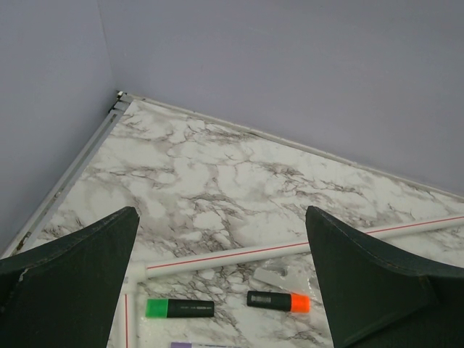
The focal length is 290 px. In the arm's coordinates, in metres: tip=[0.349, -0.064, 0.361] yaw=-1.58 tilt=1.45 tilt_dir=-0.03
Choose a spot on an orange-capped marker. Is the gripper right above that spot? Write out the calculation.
Orange-capped marker: at (278, 300)
Where the gripper would land: (194, 310)
Gap right in the picture ≈ 0.137 m
Gap up in the picture ≈ 0.017 m
Picture right, in the arm's axes = (cos(yaw), sin(yaw)) = (cos(-1.58), sin(-1.58)) = (-0.009, -1.000)
Picture up, in the arm's axes = (-sin(yaw), cos(yaw)) = (1.000, -0.009)
Move = gap right × picture right + gap up × picture up = 0.137 × (-0.009, -1.000) + 0.017 × (1.000, -0.009) = (0.016, -0.137) m
New position = tip + move = (0.349, -0.064) + (0.016, -0.137) = (0.365, -0.201) m
Length of the move = √(0.016² + (-0.137)²) = 0.138 m
Lined up (within 0.02 m)? 0.138 ≥ 0.02, so no
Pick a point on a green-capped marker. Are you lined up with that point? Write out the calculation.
Green-capped marker: at (180, 309)
Where the gripper would land: (194, 310)
Gap right in the picture ≈ -0.022 m
Gap up in the picture ≈ 0.001 m
Picture right, in the arm's axes = (cos(yaw), sin(yaw)) = (cos(-1.58), sin(-1.58)) = (-0.009, -1.000)
Picture up, in the arm's axes = (-sin(yaw), cos(yaw)) = (1.000, -0.009)
Move = gap right × picture right + gap up × picture up = -0.022 × (-0.009, -1.000) + 0.001 × (1.000, -0.009) = (0.001, 0.022) m
New position = tip + move = (0.349, -0.064) + (0.001, 0.022) = (0.350, -0.042) m
Length of the move = √(0.001² + 0.022²) = 0.022 m
Lined up (within 0.02 m)? 0.022 ≥ 0.02, so no
